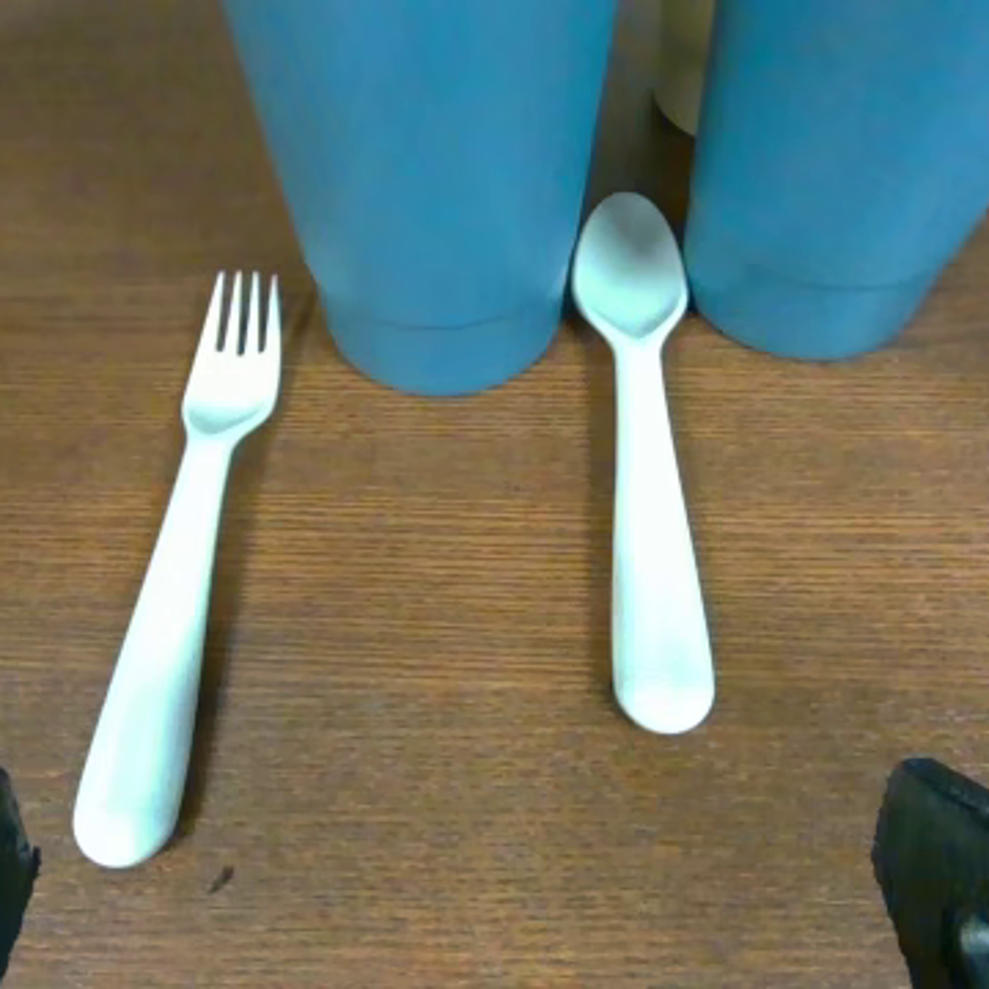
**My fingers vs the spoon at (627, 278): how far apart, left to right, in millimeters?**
48 millimeters right, approximately.

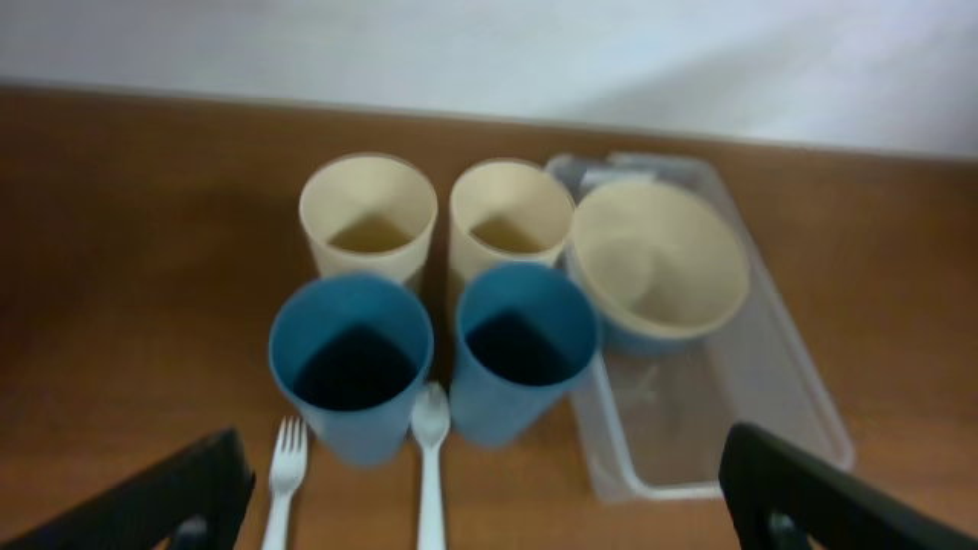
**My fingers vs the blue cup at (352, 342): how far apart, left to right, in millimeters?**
102 millimeters left, approximately.

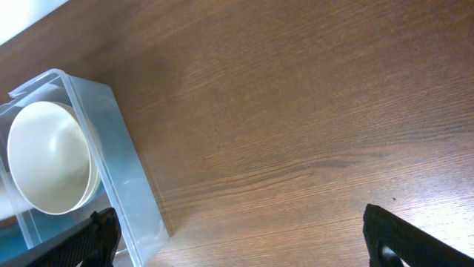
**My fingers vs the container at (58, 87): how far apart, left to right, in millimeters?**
261 millimeters left, approximately.

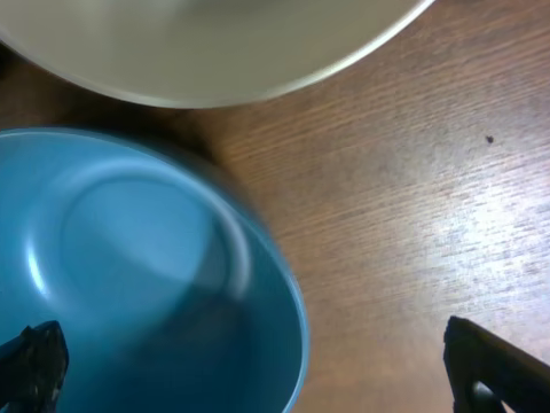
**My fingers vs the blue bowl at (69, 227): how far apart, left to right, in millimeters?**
96 millimeters left, approximately.

